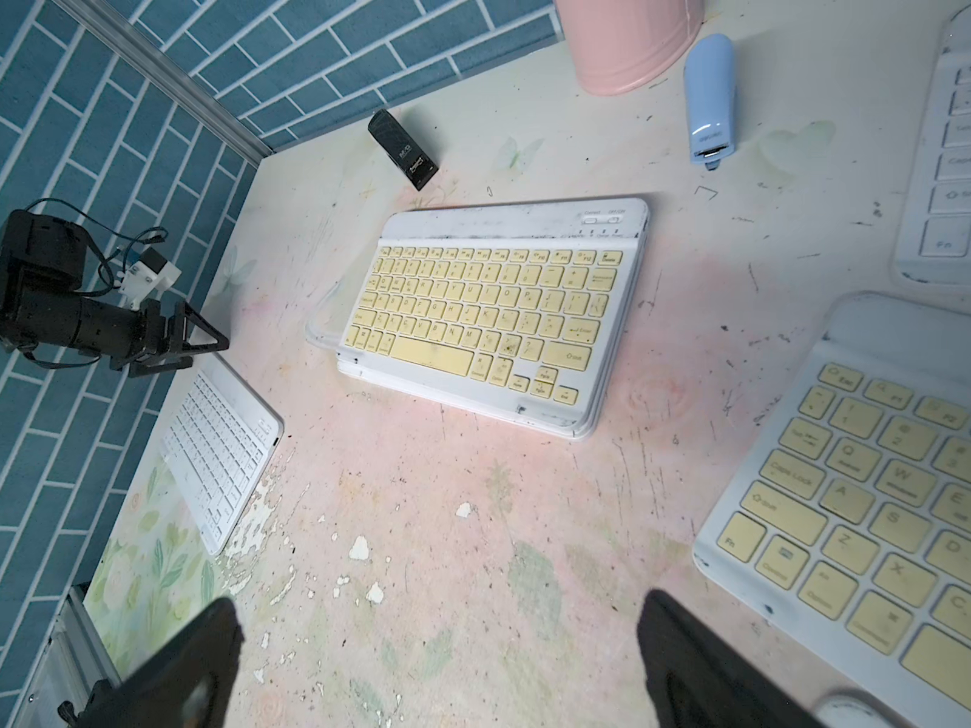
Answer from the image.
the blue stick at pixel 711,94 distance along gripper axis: 226 millimeters.
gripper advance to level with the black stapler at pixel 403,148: 406 millimeters.
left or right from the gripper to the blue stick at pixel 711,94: Right.
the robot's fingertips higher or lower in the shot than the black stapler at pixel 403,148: Lower.
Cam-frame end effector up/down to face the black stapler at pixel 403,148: Up.
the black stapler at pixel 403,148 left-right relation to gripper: Left.
